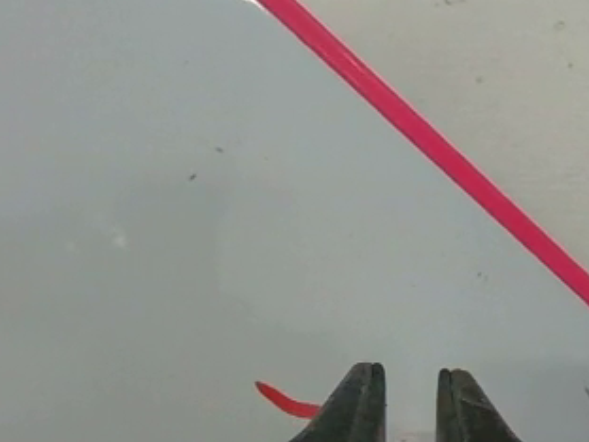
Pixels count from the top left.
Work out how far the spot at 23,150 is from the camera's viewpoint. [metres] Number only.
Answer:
0.179
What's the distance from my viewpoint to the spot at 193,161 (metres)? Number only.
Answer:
0.182
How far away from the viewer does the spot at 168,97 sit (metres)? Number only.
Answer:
0.183
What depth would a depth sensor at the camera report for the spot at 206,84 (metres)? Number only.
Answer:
0.183
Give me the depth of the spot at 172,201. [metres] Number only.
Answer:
0.181
